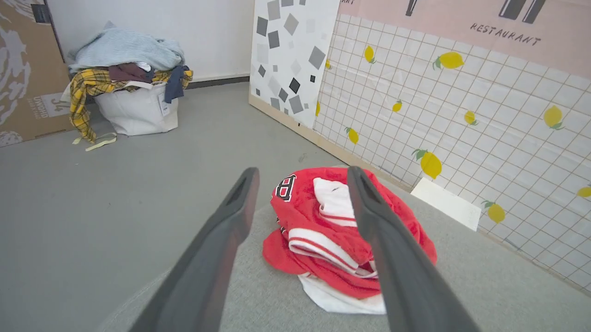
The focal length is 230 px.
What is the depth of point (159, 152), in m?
1.035
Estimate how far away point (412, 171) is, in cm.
92.3
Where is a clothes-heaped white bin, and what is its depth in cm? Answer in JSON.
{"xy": [139, 110], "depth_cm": 101.6}
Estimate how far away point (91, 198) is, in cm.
76.7
